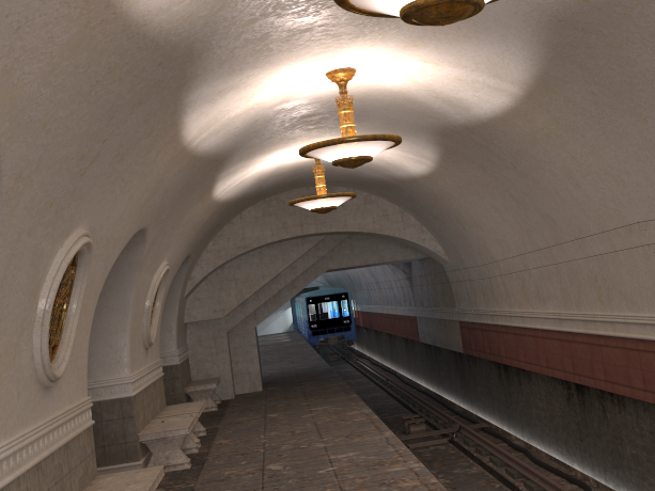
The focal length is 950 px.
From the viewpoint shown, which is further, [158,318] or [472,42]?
[158,318]

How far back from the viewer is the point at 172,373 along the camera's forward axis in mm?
17800

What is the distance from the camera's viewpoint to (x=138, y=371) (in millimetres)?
12442

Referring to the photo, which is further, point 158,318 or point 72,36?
point 158,318

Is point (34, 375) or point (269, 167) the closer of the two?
point (34, 375)

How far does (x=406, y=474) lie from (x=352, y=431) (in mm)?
3452

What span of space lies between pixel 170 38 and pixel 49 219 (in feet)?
4.92

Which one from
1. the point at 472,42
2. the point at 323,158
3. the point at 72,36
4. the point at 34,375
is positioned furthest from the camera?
the point at 323,158

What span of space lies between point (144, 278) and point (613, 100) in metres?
6.70

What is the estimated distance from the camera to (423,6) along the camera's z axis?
165 inches

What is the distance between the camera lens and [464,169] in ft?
42.2

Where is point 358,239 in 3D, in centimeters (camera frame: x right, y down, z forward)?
(70, -13, 2119)

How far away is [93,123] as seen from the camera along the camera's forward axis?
619 cm

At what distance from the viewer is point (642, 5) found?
6.03 metres

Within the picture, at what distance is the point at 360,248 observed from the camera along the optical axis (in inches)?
834

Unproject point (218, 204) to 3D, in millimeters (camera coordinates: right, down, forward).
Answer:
(-1690, -648, 14953)

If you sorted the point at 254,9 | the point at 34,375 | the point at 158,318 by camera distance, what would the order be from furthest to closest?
the point at 158,318 > the point at 34,375 > the point at 254,9

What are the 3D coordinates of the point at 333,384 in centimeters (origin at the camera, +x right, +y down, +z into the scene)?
(15, 289, 1990)

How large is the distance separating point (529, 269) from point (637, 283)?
3.59m

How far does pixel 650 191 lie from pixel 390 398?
59.1ft

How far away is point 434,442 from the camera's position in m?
17.6

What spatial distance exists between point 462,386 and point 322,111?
439 inches

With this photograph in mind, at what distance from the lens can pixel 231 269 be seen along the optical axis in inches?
765
